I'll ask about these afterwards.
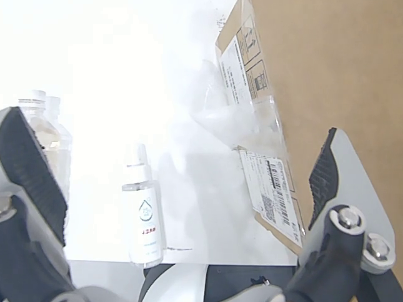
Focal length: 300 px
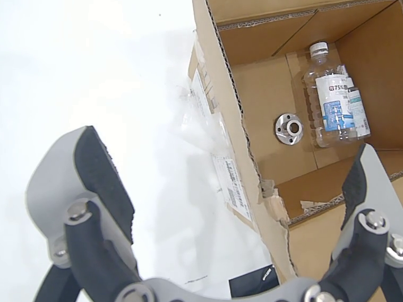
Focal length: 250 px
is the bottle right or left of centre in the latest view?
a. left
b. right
b. right
